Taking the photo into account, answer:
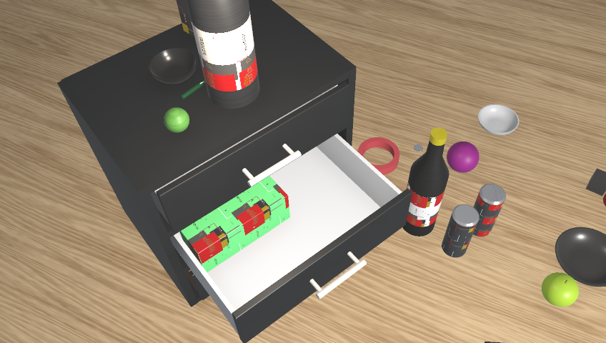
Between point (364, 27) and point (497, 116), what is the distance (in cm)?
49.7

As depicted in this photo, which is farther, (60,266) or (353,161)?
(60,266)

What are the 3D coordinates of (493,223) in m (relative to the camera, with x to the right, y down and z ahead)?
(0.407, 0.111, 1.179)

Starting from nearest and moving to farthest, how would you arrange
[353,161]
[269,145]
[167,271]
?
[269,145] < [353,161] < [167,271]

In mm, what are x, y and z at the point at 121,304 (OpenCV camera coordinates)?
(-377, 277, 1147)

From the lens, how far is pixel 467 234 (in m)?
1.11

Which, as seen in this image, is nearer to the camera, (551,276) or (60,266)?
(551,276)

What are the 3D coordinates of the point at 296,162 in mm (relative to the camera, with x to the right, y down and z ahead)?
(-14, -19, 1171)

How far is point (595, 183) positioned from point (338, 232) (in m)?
0.64

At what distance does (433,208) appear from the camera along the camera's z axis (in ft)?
3.74

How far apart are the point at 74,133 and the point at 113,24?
45.2cm

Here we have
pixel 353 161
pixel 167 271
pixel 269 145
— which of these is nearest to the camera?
pixel 269 145

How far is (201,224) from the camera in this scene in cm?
99.3

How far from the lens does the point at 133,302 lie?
1150 mm

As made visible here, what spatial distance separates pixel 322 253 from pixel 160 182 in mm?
286

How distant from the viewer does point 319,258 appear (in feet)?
2.98

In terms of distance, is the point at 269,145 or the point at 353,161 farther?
the point at 353,161

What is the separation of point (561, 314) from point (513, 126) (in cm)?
49.4

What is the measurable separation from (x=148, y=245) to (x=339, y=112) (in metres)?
0.53

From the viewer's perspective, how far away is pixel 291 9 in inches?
68.46

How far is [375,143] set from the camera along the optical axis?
4.507 feet

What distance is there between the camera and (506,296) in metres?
1.13

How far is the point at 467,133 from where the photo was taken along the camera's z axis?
4.597 feet
